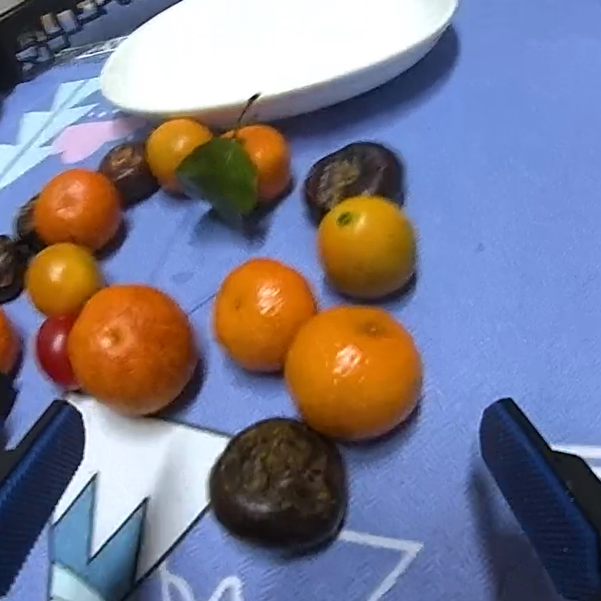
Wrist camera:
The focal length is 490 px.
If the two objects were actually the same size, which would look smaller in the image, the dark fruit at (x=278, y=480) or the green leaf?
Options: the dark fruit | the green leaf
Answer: the green leaf
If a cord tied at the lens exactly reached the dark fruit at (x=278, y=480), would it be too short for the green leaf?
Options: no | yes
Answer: yes
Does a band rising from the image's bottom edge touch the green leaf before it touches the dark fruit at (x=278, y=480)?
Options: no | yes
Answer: no
